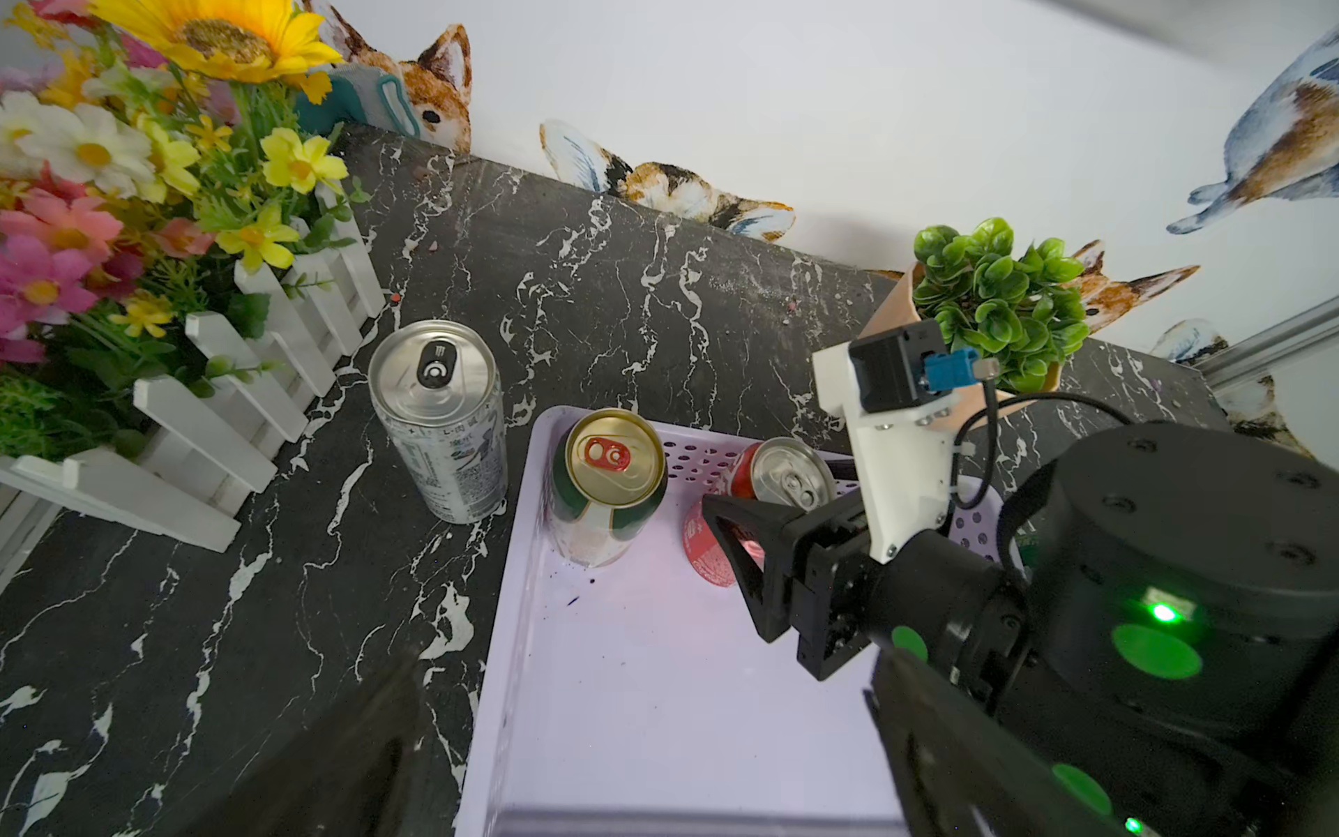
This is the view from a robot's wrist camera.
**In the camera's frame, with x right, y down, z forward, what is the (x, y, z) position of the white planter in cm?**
(-24.6, 4.1, 24.1)

